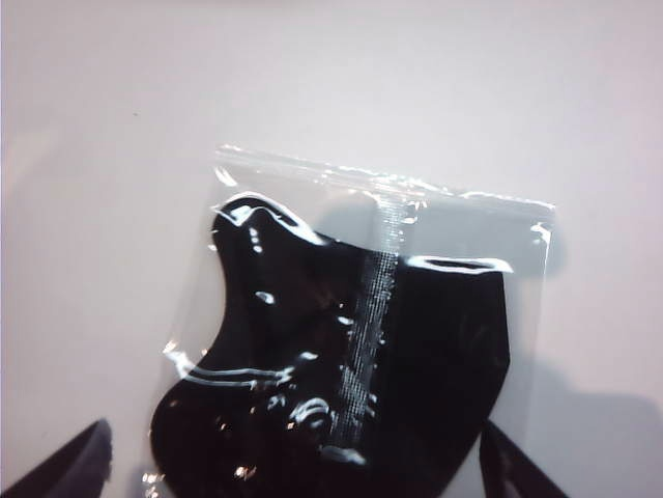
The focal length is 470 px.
<question>Say how far the point at <574, 424> is from the point at <515, 114>.
(A) 10.4 cm
(B) 19.9 cm</question>
<answer>(A)</answer>
<question>the depth at the point at <642, 474>?
(A) 14.0 cm
(B) 7.9 cm</question>
<answer>(A)</answer>
<question>Please tell me the depth of the point at <495, 481> as seen from the camera.
(A) 39.3 cm
(B) 8.2 cm
(C) 23.3 cm
(D) 13.8 cm</question>
<answer>(B)</answer>
<question>distance between the point at <340, 219> and the point at <642, 474>?
(A) 12.3 cm
(B) 57.6 cm
(C) 20.6 cm
(D) 34.4 cm</question>
<answer>(A)</answer>
<question>camera distance: the point at <515, 114> less than the point at <574, 424>?
(A) Yes
(B) No</question>
<answer>(B)</answer>
<question>Estimate the distance between the camera and the point at <340, 219>.
(A) 31.3 cm
(B) 17.1 cm</question>
<answer>(B)</answer>
<question>Find the depth of the point at <400, 67>.
(A) 17.9 cm
(B) 8.5 cm</question>
<answer>(A)</answer>
